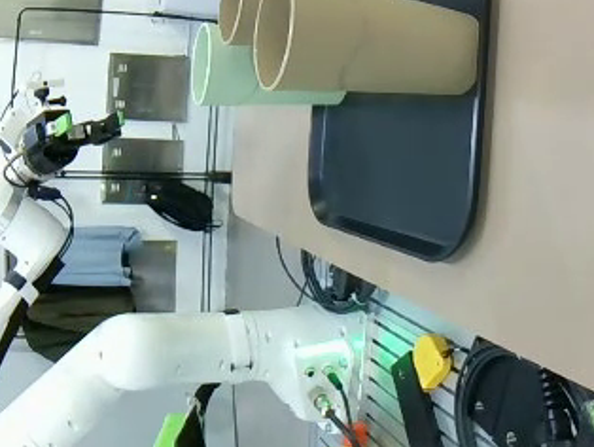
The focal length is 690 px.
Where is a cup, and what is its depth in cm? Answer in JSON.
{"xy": [330, 35], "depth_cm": 44.0}
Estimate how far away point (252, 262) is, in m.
4.041
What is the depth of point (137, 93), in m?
4.088
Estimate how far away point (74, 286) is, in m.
3.900
